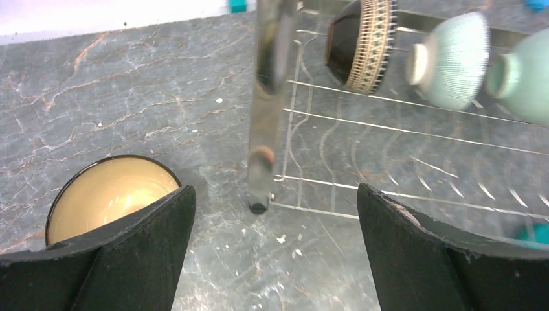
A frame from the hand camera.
the tan bowl @ [126, 181] ahead of fingertips along the approach axis ... 9.1 centimetres
L/R of the tan bowl @ [126, 181] w.r.t. gripper ... left
